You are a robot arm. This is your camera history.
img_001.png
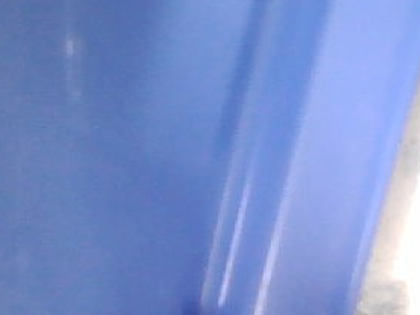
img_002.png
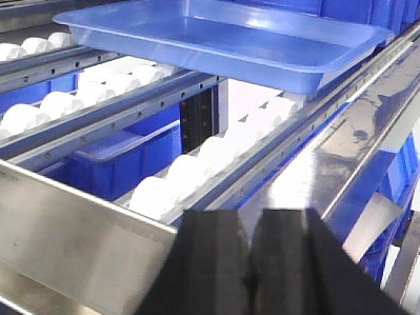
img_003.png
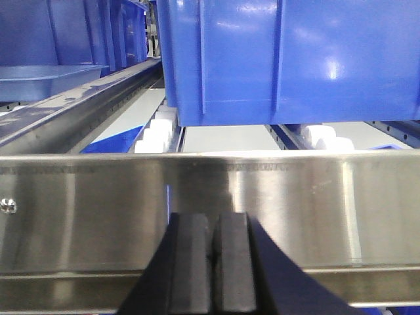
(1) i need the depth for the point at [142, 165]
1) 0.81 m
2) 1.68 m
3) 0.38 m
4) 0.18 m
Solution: 4
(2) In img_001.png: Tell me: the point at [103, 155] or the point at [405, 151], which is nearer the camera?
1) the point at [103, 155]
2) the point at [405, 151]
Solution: 1
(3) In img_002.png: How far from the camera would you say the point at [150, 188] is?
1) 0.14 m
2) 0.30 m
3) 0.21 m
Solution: 2
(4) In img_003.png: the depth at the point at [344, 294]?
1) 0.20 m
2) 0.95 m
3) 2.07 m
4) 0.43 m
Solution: 1
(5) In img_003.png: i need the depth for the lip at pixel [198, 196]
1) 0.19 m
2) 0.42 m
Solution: 1
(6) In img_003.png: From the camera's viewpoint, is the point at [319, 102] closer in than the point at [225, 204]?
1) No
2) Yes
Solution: 1
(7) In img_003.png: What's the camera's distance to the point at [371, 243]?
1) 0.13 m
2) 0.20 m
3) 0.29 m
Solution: 2
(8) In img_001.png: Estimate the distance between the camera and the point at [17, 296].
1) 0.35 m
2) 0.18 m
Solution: 2
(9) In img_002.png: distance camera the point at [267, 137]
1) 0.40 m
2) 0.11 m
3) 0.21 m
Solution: 1
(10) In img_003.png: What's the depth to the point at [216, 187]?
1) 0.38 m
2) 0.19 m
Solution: 2
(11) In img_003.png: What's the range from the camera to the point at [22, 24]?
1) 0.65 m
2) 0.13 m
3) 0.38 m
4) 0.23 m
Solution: 1
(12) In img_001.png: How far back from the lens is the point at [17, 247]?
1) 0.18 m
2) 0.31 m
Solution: 1
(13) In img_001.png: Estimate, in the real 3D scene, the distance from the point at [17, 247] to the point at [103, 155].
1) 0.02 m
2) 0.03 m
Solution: 2
